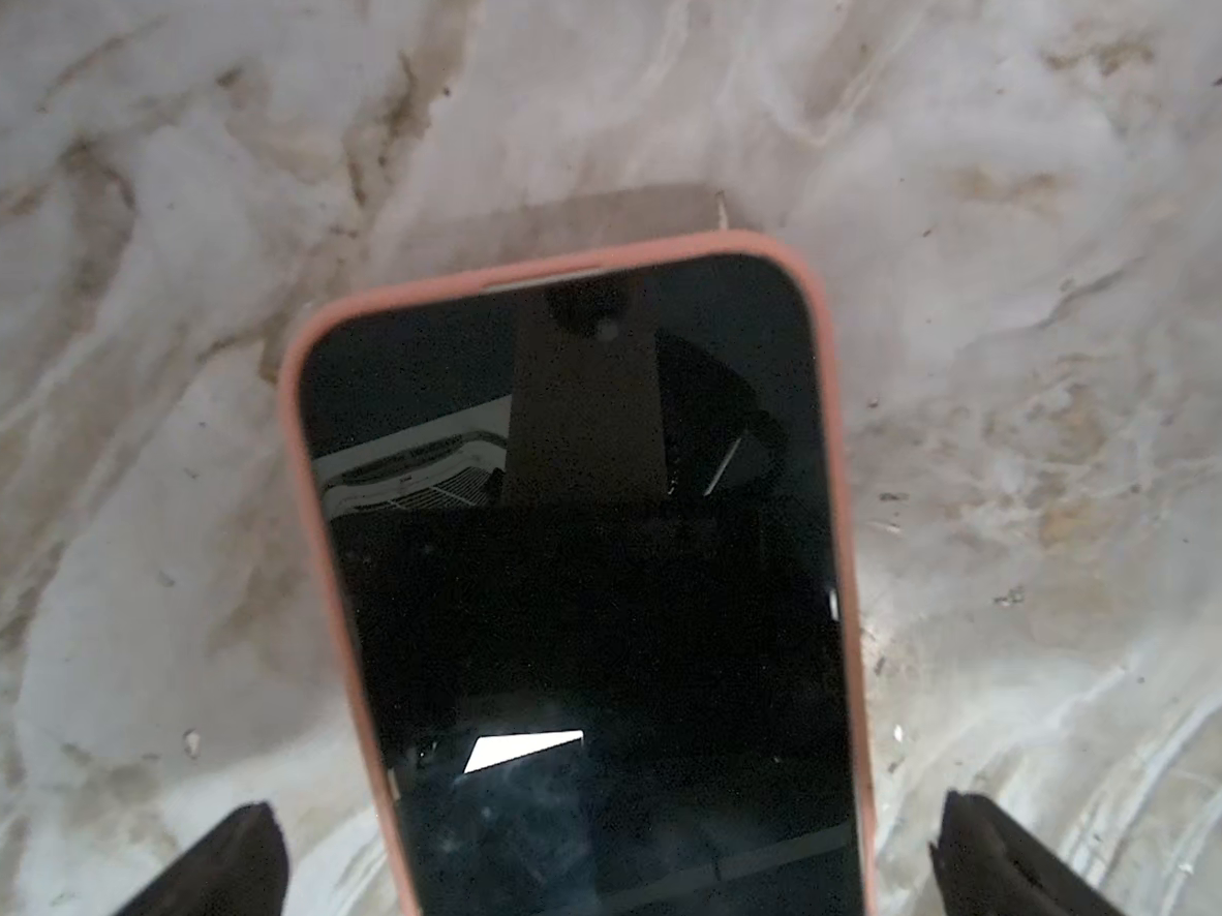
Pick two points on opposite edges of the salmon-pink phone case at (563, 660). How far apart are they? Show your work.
Actual size ≈ 8.2 cm
Edges: (344, 685), (859, 628)
Size in pixels = √((859 - 344)² + (685 - 628)²) = 518 px
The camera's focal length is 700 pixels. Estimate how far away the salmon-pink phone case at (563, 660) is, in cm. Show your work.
Distance = focal length × actual size / size in pixels = 700 × 8.2 / 518 = 11.1 cm
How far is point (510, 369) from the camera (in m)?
0.101
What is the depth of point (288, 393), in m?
0.102
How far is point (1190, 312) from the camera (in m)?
0.106
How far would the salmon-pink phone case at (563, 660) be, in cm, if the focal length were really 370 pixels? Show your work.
Distance = focal length × actual size / size in pixels = 370 × 8.2 / 518 = 5.9 cm
